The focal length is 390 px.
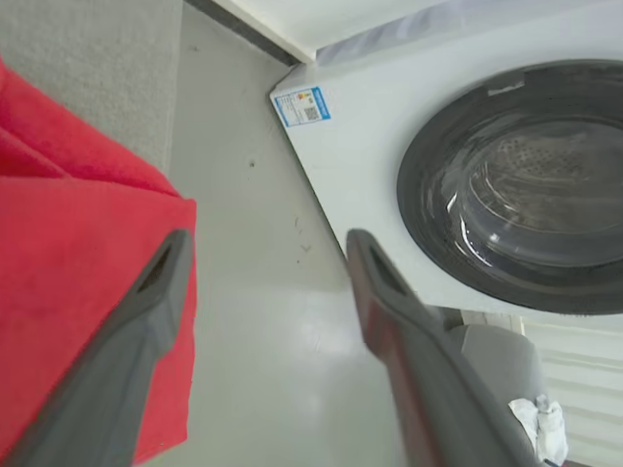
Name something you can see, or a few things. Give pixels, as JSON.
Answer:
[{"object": "white washer", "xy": [551, 175]}]

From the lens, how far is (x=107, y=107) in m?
0.167

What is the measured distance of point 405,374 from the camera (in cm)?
7.6

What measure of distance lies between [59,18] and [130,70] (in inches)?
1.47

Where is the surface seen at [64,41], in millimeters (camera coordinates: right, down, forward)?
(-103, -81, 147)

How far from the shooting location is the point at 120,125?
173 millimetres

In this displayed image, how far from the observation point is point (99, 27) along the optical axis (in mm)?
161

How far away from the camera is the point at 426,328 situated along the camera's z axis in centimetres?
8.0

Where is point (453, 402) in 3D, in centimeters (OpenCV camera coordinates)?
(2.3, 2.8, 6.8)

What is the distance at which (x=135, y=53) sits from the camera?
179mm

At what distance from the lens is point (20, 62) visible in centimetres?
13.3

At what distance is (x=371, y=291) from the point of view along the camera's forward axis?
0.088m
